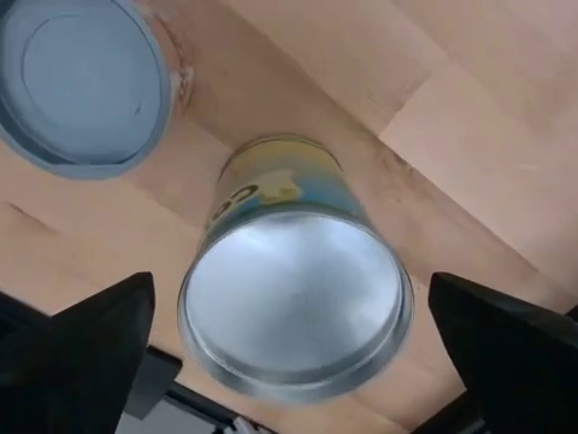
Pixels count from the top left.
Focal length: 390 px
How far apart are the jaw tips and the can at (296, 297)? [mm] No need to be exact. Say it as you would aloud. -> four millimetres
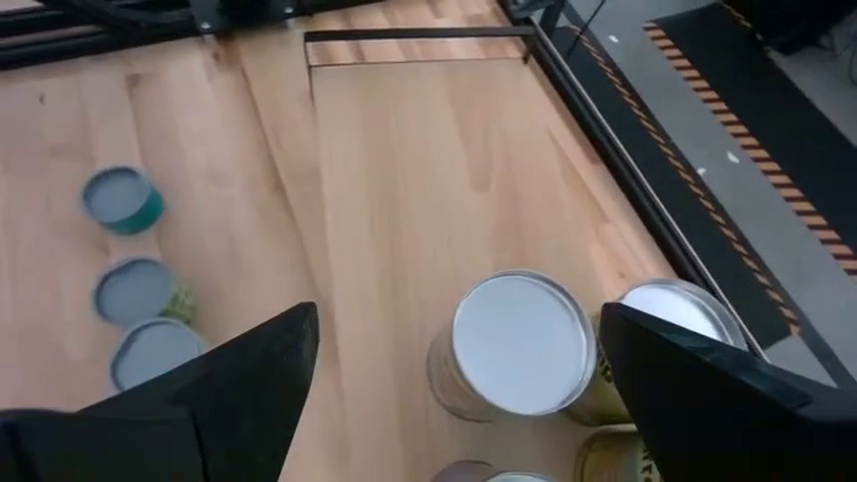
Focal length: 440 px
How far apart are the jaw tips and the can at (510, 362)? [mm] No need to be exact. Say it as you would aloud. -> one hundred one millimetres
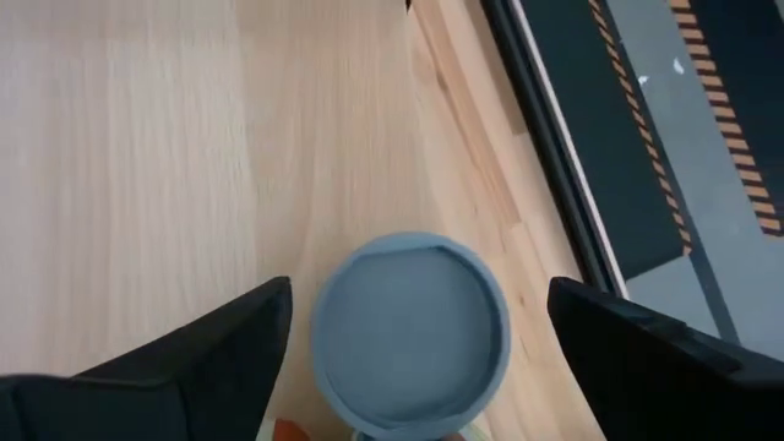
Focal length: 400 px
How far apart are the jaw tips and the grey-blue lid at (409, 326)? [mm] No need to be exact. Say it as you would aloud. -> twenty-three millimetres
